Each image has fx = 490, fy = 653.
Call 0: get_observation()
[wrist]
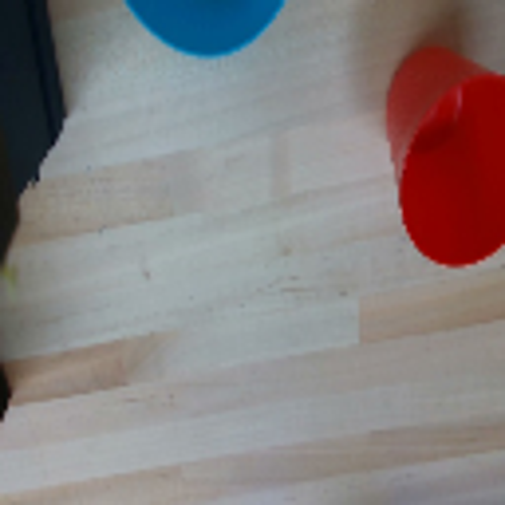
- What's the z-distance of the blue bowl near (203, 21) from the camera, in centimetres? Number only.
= 30
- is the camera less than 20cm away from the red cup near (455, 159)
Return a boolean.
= false
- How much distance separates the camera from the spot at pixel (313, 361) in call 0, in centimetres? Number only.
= 41
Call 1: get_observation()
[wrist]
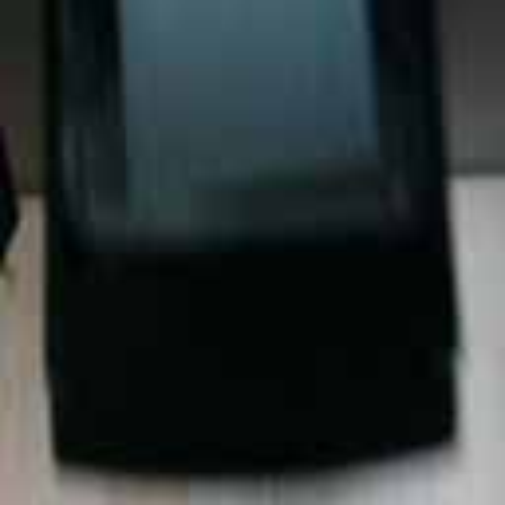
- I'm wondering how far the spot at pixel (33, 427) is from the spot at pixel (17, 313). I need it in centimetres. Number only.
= 3
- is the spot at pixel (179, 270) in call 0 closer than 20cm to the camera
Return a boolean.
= false
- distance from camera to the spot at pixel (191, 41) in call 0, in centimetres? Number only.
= 30
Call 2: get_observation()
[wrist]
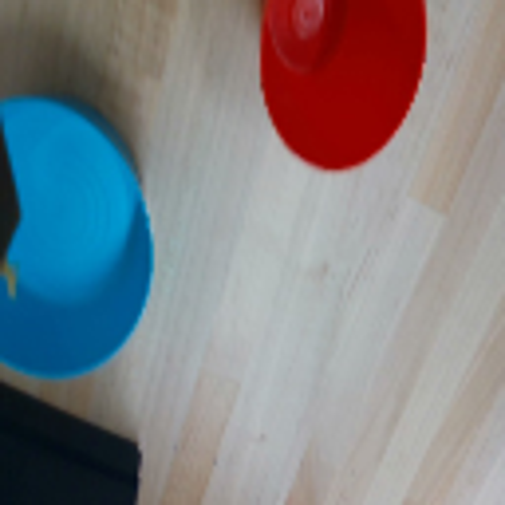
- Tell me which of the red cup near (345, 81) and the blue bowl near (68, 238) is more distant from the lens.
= blue bowl
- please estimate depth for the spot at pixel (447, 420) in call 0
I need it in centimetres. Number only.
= 43
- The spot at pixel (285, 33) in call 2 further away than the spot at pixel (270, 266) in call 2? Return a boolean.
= false
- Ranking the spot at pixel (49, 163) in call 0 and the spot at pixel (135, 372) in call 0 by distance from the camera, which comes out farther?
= spot at pixel (135, 372) in call 0
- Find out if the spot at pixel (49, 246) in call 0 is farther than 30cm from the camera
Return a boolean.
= true
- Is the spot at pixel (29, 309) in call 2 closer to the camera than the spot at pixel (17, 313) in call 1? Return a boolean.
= false
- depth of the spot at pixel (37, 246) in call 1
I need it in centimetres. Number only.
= 20
